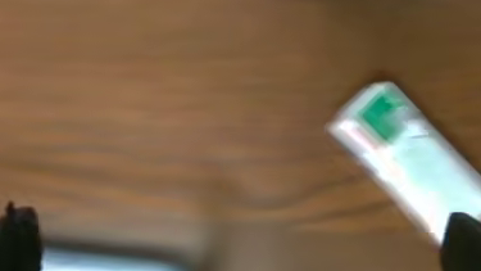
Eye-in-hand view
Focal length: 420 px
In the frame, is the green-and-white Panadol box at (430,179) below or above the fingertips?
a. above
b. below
a. above
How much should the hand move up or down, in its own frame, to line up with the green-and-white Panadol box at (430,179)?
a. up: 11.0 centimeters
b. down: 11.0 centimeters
b. down: 11.0 centimeters
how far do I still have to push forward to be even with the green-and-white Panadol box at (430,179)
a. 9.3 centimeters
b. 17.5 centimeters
b. 17.5 centimeters
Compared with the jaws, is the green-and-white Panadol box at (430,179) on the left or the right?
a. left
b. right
b. right
